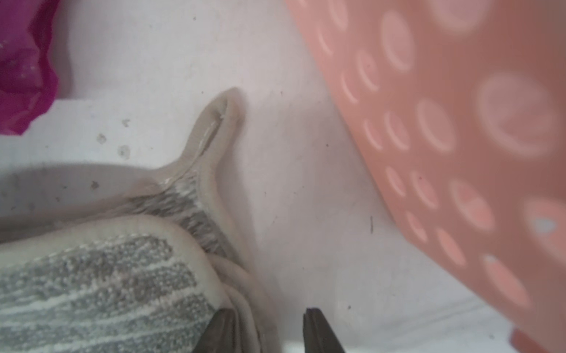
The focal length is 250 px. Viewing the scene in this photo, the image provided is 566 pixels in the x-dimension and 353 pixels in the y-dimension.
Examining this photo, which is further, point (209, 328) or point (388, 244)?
point (388, 244)

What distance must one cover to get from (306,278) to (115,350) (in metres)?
0.074

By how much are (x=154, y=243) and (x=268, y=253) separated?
0.043 m

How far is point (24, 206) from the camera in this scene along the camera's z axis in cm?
9.5

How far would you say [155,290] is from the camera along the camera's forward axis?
0.273 ft

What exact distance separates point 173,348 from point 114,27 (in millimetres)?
114

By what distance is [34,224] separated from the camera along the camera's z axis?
0.094 metres

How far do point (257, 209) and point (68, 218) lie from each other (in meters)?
0.076

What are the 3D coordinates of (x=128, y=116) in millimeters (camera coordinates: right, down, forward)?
(-61, -22, 94)

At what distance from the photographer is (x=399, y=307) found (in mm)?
102

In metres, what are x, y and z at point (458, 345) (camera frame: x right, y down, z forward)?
(0.072, 0.065, 0.103)

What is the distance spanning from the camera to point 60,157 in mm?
94

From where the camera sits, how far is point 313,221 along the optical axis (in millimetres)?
99

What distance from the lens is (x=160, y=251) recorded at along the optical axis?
0.270ft

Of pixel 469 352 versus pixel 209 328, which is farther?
pixel 469 352

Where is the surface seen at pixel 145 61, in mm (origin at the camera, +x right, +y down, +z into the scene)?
(-53, -41, 93)

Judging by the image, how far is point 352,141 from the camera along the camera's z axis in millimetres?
97

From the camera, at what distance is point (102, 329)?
3.22 inches

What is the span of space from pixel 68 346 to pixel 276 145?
101 mm

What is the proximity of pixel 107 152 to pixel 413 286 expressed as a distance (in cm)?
13.3
